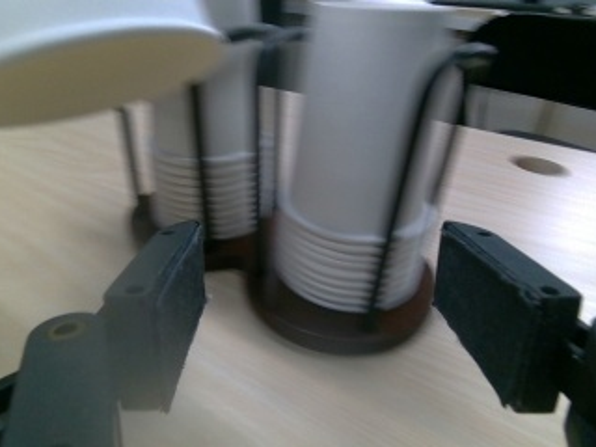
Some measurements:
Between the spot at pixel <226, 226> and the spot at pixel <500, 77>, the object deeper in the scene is the spot at pixel <500, 77>.
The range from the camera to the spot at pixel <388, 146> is 160 mm.
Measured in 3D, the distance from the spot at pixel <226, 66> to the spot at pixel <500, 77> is 924 mm.
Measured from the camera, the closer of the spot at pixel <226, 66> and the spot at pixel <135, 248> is the spot at pixel <226, 66>.
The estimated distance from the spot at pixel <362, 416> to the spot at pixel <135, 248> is 167 mm.
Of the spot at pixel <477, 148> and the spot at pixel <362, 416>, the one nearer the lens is the spot at pixel <362, 416>.
